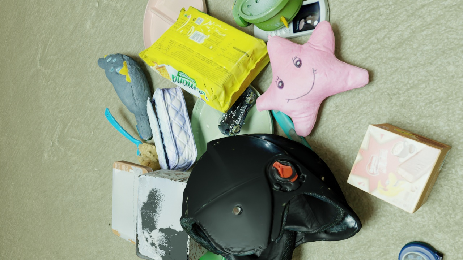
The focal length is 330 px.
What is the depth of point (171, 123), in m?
0.743
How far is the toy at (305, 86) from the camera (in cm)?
57.0
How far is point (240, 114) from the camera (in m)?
0.636
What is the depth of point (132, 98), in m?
0.858
